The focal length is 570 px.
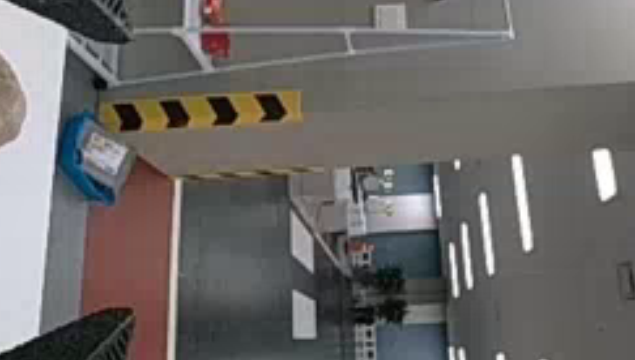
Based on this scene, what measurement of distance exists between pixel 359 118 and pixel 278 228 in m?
3.77

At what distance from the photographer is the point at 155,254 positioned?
276.0 centimetres

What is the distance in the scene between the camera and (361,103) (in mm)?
2141

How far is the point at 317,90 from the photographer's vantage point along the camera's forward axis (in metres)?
2.18

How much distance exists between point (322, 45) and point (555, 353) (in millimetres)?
4551

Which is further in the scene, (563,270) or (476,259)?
(476,259)

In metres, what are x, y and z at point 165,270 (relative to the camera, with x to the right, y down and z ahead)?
(-0.744, 0.446, 2.862)

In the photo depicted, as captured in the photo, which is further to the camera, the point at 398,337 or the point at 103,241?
the point at 398,337

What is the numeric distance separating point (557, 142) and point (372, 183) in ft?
32.48

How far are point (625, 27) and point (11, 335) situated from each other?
2264mm

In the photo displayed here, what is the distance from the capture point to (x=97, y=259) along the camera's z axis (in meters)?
2.22

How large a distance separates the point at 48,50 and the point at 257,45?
5.921ft

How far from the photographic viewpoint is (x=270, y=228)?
5514mm

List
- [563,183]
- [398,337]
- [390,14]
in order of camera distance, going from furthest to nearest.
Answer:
[398,337] > [563,183] > [390,14]

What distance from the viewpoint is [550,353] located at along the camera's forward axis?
5643 millimetres

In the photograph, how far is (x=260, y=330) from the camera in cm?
483.6

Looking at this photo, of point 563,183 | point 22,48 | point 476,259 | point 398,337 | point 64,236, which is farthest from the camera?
point 398,337

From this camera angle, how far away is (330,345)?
30.268ft

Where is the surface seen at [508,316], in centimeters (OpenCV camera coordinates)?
(256.4, 184.2, 747.4)

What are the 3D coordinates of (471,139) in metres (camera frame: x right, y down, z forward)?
(0.701, -0.183, 2.533)

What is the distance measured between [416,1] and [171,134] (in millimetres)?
1132

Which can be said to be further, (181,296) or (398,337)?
(398,337)

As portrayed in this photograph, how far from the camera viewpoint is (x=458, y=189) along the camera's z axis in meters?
11.16
